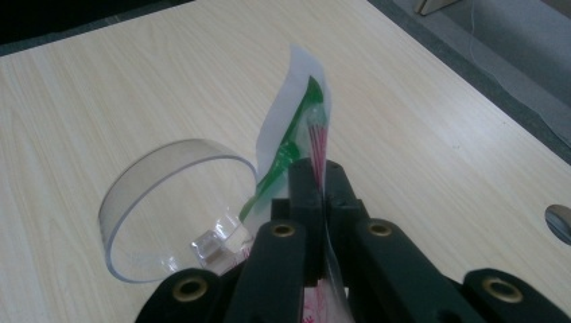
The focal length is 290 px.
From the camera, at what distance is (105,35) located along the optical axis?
39.0 cm

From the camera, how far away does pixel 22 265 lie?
252 millimetres

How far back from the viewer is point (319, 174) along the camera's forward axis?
3.69 inches

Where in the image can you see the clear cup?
[167,202]

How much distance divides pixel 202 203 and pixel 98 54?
0.826 ft

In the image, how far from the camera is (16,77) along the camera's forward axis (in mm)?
344

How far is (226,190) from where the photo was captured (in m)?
0.305

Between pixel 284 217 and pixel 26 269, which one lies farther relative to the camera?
pixel 26 269

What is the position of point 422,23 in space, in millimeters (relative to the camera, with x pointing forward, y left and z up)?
(1497, -707, 709)

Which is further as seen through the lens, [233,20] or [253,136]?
[233,20]

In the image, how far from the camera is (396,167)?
343 mm

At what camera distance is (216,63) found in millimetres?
389

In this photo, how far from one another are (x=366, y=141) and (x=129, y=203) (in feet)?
0.969

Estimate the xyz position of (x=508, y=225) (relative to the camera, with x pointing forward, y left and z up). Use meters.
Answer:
(0.322, -0.248, -0.071)

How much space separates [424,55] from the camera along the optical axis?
449 millimetres

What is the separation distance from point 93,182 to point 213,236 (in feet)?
0.631

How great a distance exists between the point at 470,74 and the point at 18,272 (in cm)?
163.2

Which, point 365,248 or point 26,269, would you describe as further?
point 26,269
